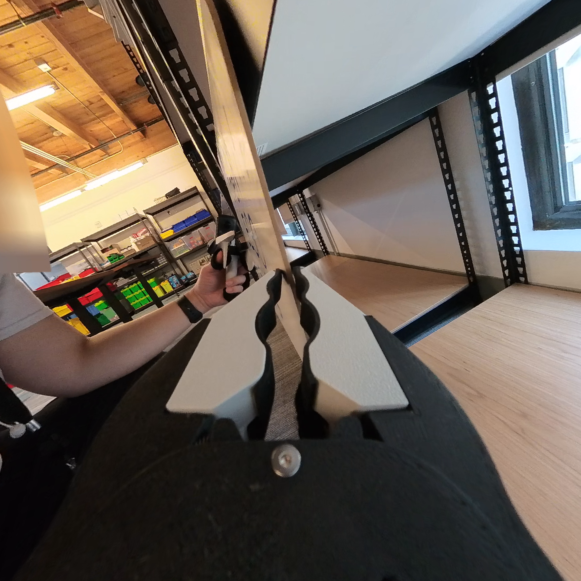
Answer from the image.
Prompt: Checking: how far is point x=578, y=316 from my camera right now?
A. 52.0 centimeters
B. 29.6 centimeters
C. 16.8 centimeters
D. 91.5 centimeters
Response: A

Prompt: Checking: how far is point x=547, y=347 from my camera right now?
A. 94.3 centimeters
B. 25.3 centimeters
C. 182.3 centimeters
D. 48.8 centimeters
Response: D

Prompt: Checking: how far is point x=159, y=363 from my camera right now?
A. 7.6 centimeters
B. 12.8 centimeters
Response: A

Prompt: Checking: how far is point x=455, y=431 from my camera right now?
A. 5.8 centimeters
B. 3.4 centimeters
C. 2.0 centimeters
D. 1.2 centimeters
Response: A

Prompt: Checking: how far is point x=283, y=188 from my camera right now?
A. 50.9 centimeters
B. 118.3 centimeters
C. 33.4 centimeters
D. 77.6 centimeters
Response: B

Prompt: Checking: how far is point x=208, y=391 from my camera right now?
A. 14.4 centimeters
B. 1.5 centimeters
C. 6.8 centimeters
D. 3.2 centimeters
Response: C

